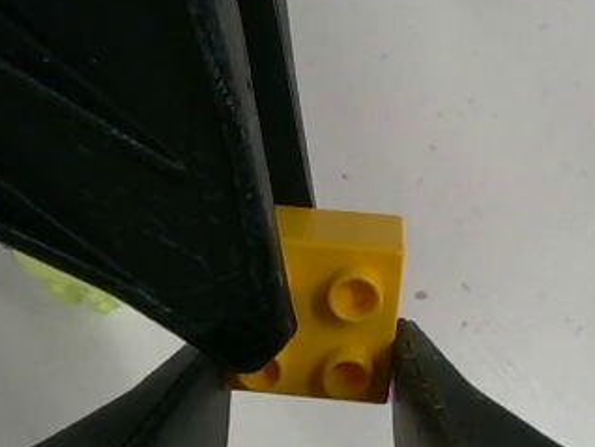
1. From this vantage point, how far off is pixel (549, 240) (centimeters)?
Around 36.4cm.
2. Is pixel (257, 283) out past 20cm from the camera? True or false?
False.
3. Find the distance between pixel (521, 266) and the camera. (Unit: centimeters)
Around 35.9cm.
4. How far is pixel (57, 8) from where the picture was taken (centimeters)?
Around 10.4cm.
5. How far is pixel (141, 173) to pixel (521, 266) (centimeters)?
Around 28.1cm.
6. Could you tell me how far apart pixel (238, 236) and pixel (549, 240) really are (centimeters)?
Around 28.2cm.
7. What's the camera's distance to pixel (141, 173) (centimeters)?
Around 11.4cm.
